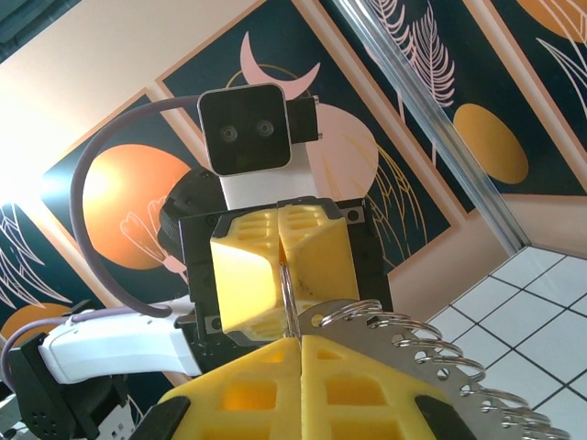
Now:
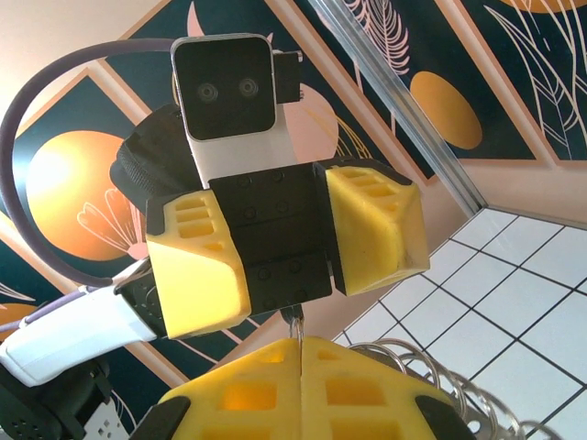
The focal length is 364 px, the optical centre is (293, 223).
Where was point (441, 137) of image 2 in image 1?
[484, 171]
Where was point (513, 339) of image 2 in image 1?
[561, 384]
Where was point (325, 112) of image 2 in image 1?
[367, 141]
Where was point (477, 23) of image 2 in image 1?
[528, 55]
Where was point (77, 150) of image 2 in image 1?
[128, 163]
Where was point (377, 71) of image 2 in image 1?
[421, 103]
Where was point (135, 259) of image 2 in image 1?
[171, 273]
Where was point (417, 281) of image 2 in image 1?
[452, 316]
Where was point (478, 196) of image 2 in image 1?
[521, 233]
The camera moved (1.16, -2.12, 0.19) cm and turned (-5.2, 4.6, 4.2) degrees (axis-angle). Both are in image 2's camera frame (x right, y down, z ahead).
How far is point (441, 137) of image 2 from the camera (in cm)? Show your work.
In image 1: (484, 171)
Lens distortion: small
Corrected for the turn = (484, 171) rotated by (5.2, -4.6, -4.2) degrees = (446, 127)
Parallax in y = 127 - 137 = -10 px
Pixels from centre = 127 - 223 = -96 px
Depth = (focal length · move down - pixels from centre · move ahead) / parallax = (364 · (-2.12) - (-96) · 0.19) / (-10) = (-771.68 - (-18.24)) / (-10) = -753.44 / (-10) = 75.3 cm
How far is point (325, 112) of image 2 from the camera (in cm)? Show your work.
In image 1: (367, 141)
Lens distortion: small
Corrected for the turn = (367, 141) rotated by (5.2, -4.6, -4.2) degrees = (331, 102)
Parallax in y = 102 - 112 = -10 px
Pixels from centre = 102 - 223 = -121 px
Depth = (focal length · move down - pixels from centre · move ahead) / parallax = (364 · (-2.12) - (-121) · 0.19) / (-10) = (-771.68 - (-22.99)) / (-10) = -748.69 / (-10) = 74.9 cm
